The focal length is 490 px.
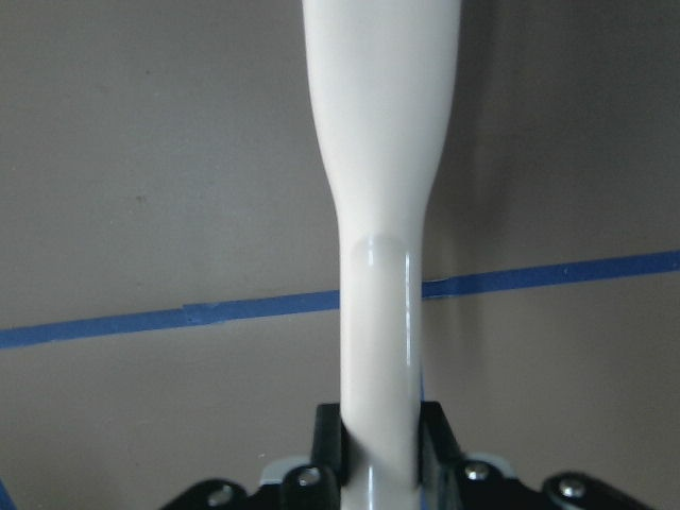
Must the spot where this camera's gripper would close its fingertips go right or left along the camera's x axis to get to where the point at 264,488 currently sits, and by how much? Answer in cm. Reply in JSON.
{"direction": "left", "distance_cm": 3.0}

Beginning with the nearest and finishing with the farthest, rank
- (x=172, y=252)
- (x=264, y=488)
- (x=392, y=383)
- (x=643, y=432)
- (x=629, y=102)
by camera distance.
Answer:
(x=264, y=488), (x=392, y=383), (x=629, y=102), (x=172, y=252), (x=643, y=432)

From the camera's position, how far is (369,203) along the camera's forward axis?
0.138 meters

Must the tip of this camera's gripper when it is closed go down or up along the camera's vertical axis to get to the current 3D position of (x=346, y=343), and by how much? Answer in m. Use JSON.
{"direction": "up", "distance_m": 0.033}

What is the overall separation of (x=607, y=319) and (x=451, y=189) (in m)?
0.098

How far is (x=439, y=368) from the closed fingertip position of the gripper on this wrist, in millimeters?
85

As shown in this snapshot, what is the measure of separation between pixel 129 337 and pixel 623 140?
0.233 metres

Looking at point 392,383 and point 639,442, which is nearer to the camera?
point 392,383

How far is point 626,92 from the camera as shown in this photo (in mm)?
187

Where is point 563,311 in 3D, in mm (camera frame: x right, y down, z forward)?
(99, 28, 224)

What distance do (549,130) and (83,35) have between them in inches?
7.14

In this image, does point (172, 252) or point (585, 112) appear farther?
point (172, 252)

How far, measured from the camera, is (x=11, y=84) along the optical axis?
0.190 metres

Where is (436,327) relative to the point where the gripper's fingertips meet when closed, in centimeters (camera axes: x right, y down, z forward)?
(3.1, -2.5, 6.9)

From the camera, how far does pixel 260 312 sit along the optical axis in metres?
0.228

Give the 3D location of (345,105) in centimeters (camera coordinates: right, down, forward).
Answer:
(0.0, -4.0, 13.6)

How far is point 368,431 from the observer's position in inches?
5.47

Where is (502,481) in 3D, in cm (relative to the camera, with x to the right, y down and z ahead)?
(3.5, 5.2, 11.1)

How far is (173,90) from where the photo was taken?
0.623 feet

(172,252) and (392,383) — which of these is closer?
(392,383)

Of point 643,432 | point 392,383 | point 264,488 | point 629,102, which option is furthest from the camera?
point 643,432

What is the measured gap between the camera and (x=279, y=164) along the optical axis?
0.200 m

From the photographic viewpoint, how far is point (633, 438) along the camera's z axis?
25.1cm

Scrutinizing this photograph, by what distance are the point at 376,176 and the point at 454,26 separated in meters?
0.046

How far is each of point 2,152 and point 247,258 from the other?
108 millimetres

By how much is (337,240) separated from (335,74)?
3.53 inches

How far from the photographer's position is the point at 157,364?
24.0cm
